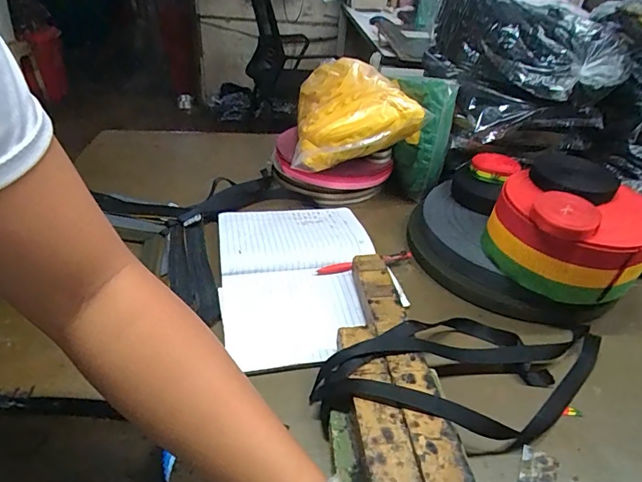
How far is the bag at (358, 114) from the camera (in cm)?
68.9
